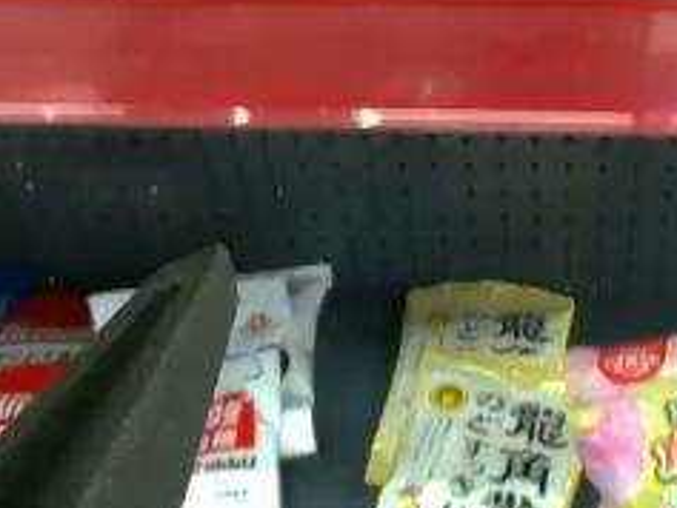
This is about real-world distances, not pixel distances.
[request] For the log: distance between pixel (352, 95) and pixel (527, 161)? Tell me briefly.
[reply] Between pixel (352, 95) and pixel (527, 161), the distance is 42.4 cm.
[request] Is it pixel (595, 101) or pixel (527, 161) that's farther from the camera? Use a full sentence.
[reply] Of the pair pixel (595, 101) and pixel (527, 161), the one farther out is pixel (527, 161).
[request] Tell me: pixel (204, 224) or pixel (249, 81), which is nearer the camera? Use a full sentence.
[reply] Between pixel (249, 81) and pixel (204, 224), the nearer to the camera turns out to be pixel (249, 81).
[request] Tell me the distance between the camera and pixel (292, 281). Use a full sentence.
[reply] From the viewpoint of this photo, pixel (292, 281) is 77.9 cm away.
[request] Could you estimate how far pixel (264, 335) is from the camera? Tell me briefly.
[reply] Pixel (264, 335) has a depth from the camera of 70.7 cm.
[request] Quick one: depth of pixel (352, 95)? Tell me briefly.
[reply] The z-distance from the camera to pixel (352, 95) is 28.7 cm.
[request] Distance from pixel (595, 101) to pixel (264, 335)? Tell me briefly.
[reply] Between pixel (264, 335) and pixel (595, 101), the distance is 46.6 cm.
